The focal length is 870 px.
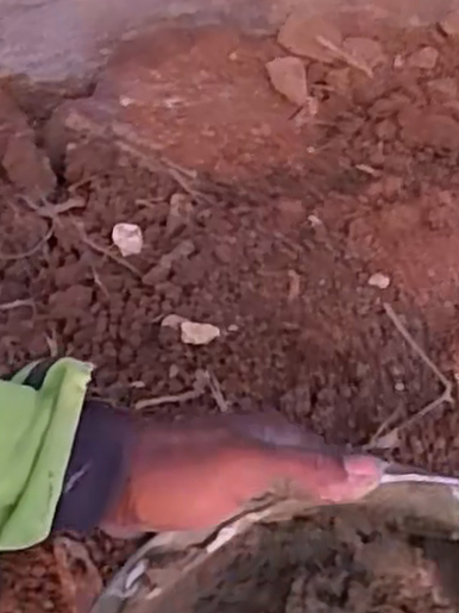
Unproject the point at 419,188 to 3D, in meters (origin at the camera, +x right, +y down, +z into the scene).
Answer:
(0.190, -0.120, 0.889)

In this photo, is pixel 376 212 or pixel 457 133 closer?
pixel 376 212

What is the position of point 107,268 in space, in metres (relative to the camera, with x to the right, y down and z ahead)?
(-0.123, -0.039, 0.867)

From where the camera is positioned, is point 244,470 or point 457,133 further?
point 457,133

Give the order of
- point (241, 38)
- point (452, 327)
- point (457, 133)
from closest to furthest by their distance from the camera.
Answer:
point (452, 327)
point (457, 133)
point (241, 38)

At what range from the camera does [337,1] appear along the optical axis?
54.67 inches

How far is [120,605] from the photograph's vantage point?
41.4 cm

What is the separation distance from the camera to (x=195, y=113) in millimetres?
1100

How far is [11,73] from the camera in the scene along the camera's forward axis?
1.19 metres

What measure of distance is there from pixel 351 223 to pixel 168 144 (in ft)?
0.92

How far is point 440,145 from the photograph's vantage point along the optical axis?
1014 millimetres

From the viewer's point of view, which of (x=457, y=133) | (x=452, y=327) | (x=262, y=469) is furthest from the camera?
(x=457, y=133)

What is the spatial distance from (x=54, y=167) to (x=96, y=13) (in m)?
0.36

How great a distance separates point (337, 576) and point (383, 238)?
0.40 m

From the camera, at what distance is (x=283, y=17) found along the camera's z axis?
50.73 inches

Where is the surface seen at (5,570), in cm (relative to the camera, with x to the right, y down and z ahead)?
(-16.8, 19.6, 66.1)

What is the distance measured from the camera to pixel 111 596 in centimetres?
41.6

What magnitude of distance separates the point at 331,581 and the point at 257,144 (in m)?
0.67

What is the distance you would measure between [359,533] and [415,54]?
2.917 feet

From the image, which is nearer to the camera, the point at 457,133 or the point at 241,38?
the point at 457,133

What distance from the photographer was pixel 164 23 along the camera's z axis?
126.2cm

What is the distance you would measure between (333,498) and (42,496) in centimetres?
12.9

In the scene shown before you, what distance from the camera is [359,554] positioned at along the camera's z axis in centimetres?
53.5
